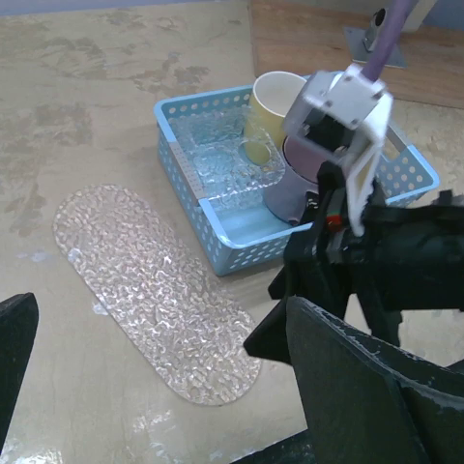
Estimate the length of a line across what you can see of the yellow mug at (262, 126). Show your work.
Real size: about 11.5 cm
Edge pixels: (251, 159), (283, 71)
Size in pixels = sqrt((283 - 251)^2 + (159 - 71)^2) = 94 px
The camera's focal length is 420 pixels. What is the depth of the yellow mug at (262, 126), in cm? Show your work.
Depth = focal length * real size / size in pixels = 420 * 11.5 / 94 = 51.4 cm
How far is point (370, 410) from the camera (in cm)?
8.2
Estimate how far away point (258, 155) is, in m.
0.547
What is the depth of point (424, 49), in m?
0.765
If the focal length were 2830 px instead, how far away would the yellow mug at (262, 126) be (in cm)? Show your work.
Depth = focal length * real size / size in pixels = 2830 * 11.5 / 94 = 346.2 cm
